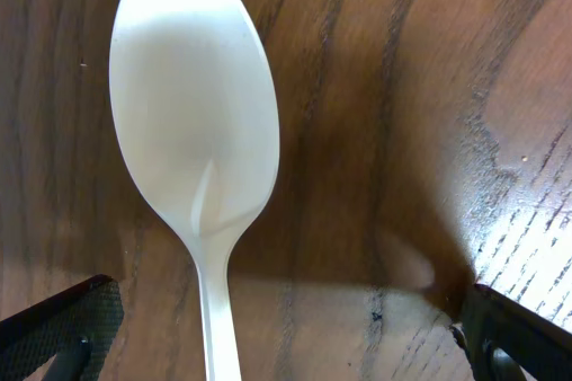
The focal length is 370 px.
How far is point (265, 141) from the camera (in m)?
0.087
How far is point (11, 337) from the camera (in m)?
0.064
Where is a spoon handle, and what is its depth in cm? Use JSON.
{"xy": [217, 324], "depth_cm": 10.4}
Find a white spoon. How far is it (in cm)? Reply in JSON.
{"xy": [190, 76], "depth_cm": 8.3}
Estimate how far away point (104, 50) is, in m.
0.088
